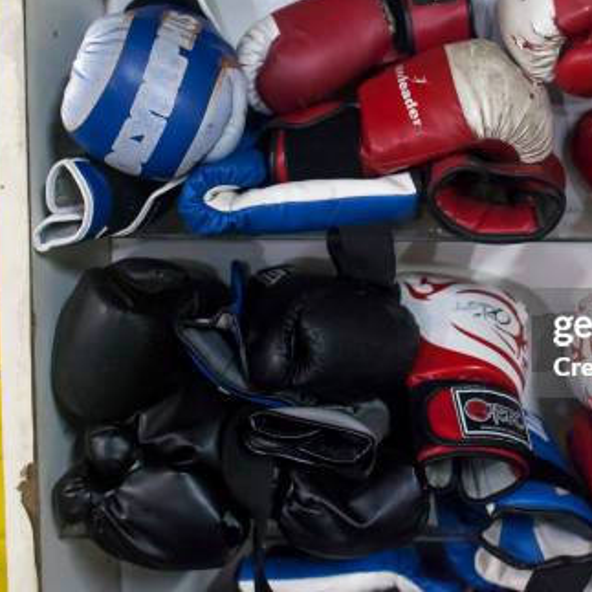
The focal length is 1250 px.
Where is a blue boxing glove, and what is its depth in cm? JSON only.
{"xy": [156, 83], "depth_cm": 150.5}
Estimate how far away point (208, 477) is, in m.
1.608
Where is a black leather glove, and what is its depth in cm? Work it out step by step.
Pixel: (154, 486)
Edge pixels: (88, 536), (230, 411)
Size in pixels = sqrt((230 - 88)^2 + (536 - 411)^2) = 189 px
Real size ≈ 24.0 cm
Depth = focal length * real size / size in pixels = 1250 * 24.0 / 189 = 158.7 cm
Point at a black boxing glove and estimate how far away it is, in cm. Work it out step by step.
Pixel: (323, 490)
Edge pixels: (220, 459), (426, 521)
Size in pixels = sqrt((426 - 220)^2 + (521 - 459)^2) = 215 px
Real size ≈ 27.4 cm
Depth = focal length * real size / size in pixels = 1250 * 27.4 / 215 = 159.3 cm
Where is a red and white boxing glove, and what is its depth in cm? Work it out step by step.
Pixel: (426, 116)
Edge pixels: (272, 153), (547, 94)
Size in pixels = sqrt((547 - 272)^2 + (153 - 94)^2) = 281 px
Real size ≈ 35.5 cm
Depth = focal length * real size / size in pixels = 1250 * 35.5 / 281 = 157.9 cm
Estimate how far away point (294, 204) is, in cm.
158.3
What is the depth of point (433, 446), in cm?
160.7
